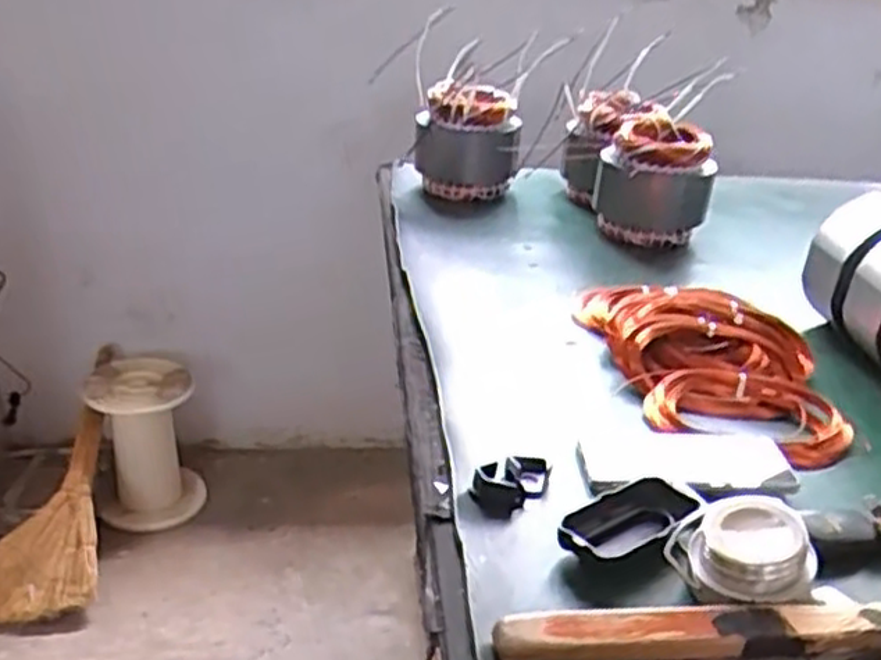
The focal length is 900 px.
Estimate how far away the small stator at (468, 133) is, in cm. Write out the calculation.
Edge pixels: (468, 83), (468, 202)
Physical size ≈ 17.5 cm
Size in the image = 202 − 83 = 119 px
Depth = focal length × physical size / size in the image = 900 × 17.5 / 119 = 132.4 cm
